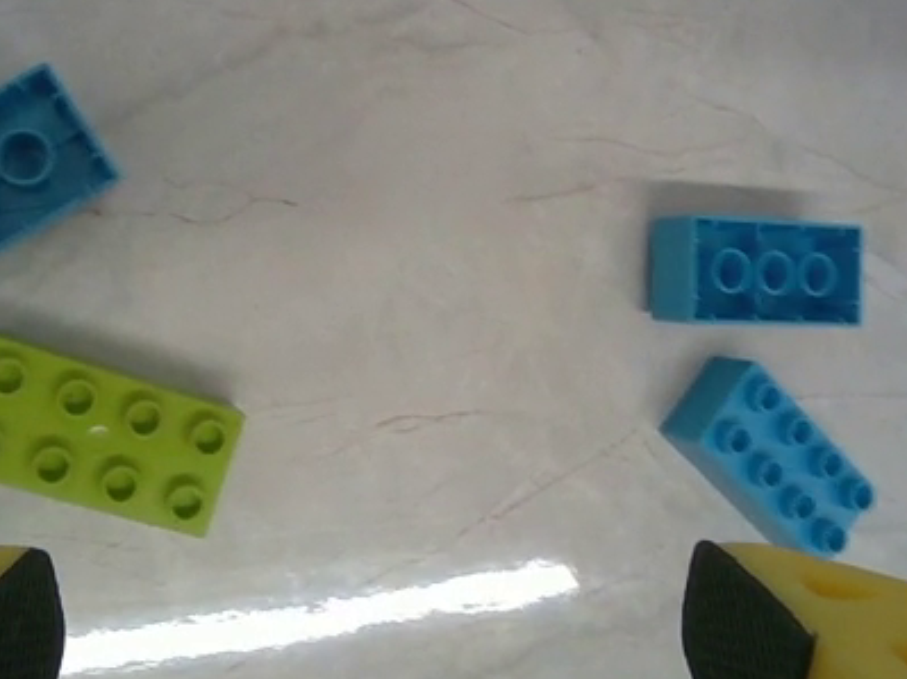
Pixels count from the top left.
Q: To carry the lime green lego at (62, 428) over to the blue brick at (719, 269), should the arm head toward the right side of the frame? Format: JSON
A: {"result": "yes"}
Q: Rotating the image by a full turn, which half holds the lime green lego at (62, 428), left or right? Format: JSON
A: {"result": "left"}
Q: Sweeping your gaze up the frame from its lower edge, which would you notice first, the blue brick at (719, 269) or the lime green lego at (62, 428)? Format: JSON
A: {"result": "the lime green lego"}
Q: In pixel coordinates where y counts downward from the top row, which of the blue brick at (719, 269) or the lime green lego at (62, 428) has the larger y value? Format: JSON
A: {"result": "the lime green lego"}
